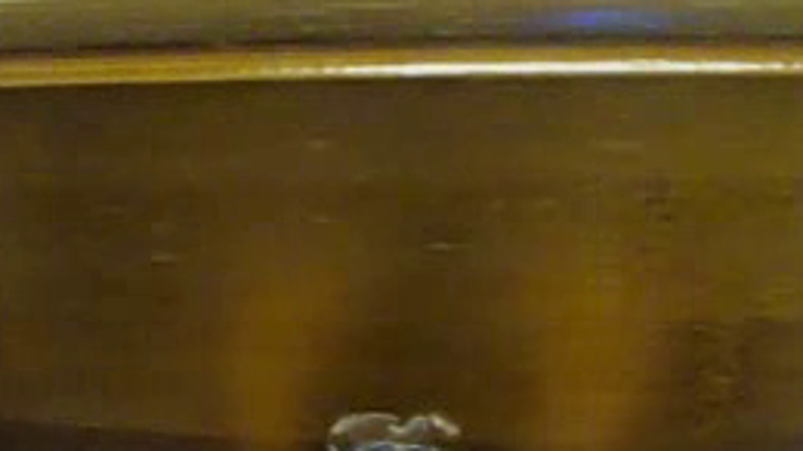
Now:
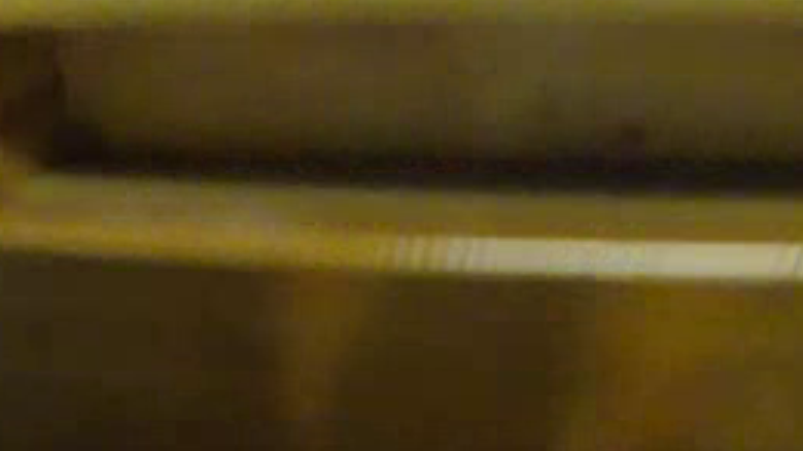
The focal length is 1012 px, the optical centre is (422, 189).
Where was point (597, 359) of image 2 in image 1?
moved
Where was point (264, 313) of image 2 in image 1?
moved
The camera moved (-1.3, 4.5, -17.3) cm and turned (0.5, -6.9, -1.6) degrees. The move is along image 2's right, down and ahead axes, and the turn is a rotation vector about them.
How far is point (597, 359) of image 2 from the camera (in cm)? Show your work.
In image 1: it moved, so can't triangulate
Estimated depth ≈ 14.0 cm
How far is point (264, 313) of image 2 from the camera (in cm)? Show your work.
In image 1: it moved, so can't triangulate
Estimated depth ≈ 14.5 cm
